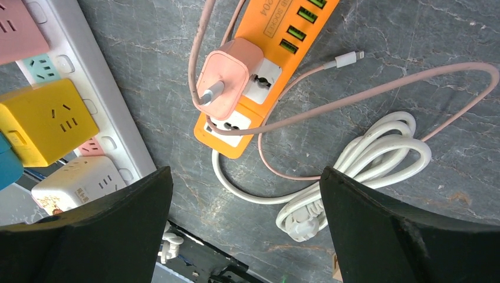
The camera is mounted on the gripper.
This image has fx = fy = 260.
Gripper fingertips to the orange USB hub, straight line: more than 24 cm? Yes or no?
no
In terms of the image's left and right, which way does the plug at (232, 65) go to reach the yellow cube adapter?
left
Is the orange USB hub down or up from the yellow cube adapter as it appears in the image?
up
